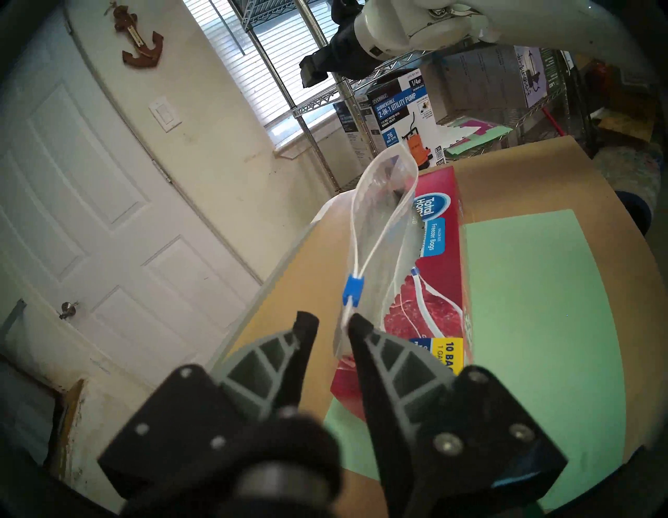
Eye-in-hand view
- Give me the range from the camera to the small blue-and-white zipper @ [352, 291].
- Somewhere near 14.4 centimetres.
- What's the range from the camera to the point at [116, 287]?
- About 97.8 centimetres from the camera.
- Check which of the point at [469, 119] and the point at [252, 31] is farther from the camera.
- The farther one is the point at [469, 119].
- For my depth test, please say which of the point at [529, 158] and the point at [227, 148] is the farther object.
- The point at [227, 148] is farther.
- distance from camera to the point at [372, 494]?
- The depth is 14.2 centimetres.
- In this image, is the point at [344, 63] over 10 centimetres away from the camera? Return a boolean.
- true
